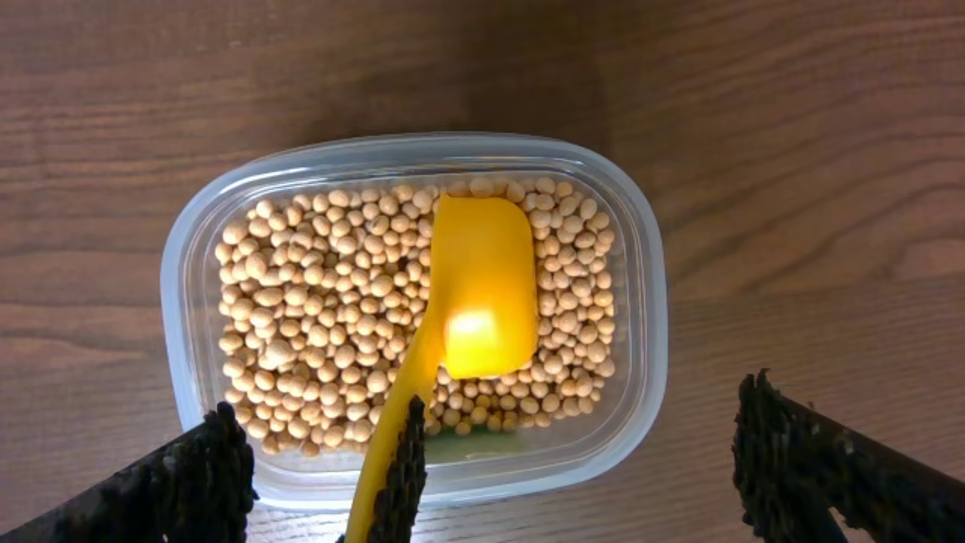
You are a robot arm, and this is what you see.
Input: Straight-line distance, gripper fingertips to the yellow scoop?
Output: 5.8 centimetres
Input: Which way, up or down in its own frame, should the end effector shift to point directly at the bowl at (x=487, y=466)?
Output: down
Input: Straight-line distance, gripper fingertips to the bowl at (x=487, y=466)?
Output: 7.8 centimetres
